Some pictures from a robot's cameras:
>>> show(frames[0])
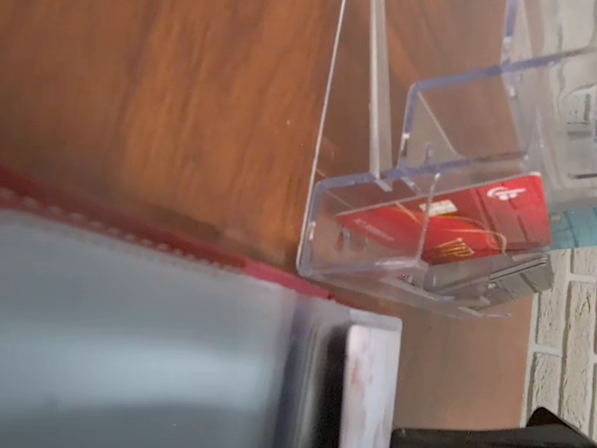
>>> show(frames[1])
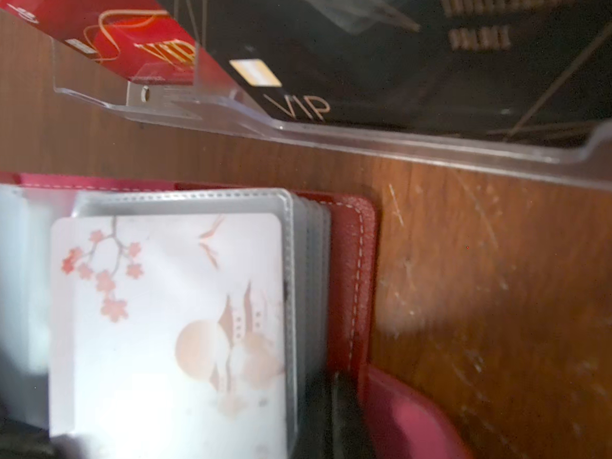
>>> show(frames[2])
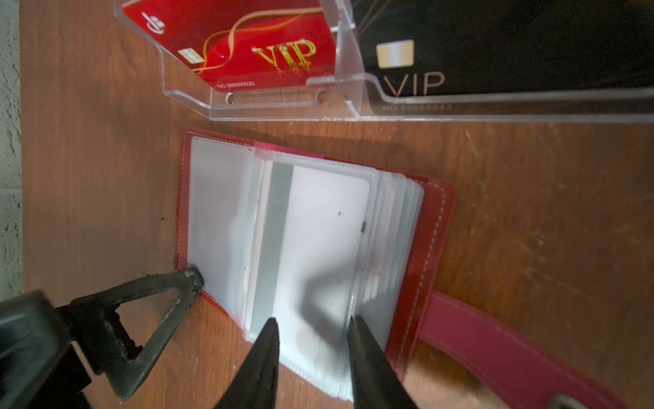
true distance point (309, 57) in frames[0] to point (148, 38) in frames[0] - 47 millimeters.
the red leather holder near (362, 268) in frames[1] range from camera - 97 millimeters.
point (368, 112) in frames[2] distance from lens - 101 millimeters.
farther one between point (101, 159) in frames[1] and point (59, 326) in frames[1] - Point (101, 159) in frames[1].
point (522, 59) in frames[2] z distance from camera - 66 millimeters.
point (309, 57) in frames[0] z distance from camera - 116 millimeters.
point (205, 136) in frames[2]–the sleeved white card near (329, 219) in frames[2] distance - 105 millimeters.
